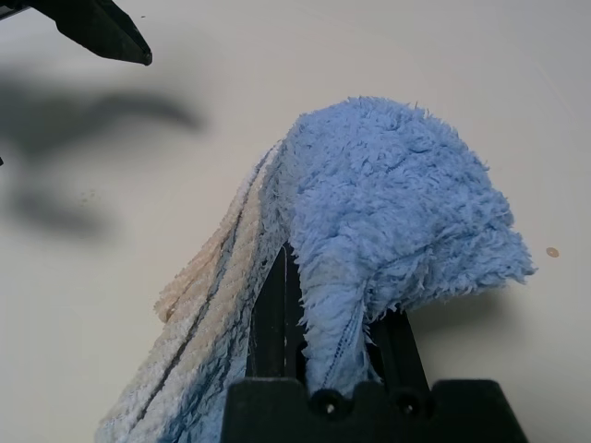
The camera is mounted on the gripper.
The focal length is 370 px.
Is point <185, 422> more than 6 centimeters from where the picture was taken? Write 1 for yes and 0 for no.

1

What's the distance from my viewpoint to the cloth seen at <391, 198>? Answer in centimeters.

8.8 centimeters

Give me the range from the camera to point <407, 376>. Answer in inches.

2.9 inches

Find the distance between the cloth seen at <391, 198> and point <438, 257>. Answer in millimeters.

19 millimeters

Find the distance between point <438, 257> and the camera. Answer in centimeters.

8.9 centimeters

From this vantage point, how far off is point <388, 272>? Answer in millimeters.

83 millimeters

